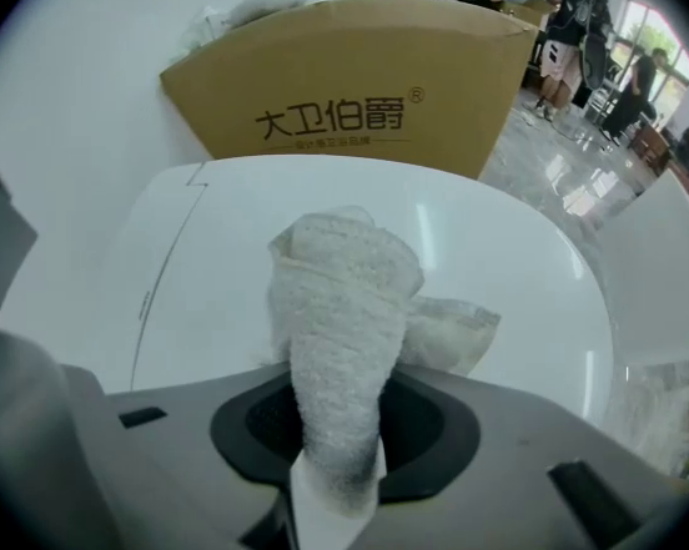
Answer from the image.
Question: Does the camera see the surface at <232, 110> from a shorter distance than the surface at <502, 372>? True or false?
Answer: false

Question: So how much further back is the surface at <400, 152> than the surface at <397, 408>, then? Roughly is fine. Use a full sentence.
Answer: The camera's distance to the surface at <400, 152> is greater than its distance to the surface at <397, 408> by 342 mm.

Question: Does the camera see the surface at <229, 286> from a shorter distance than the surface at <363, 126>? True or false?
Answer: true

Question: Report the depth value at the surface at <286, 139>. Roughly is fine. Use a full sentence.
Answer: The distance from the camera to the surface at <286, 139> comes out to 406 mm.

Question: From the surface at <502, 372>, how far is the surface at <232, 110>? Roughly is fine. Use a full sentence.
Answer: Taking depth into account, the surface at <502, 372> and the surface at <232, 110> are 651 mm apart.

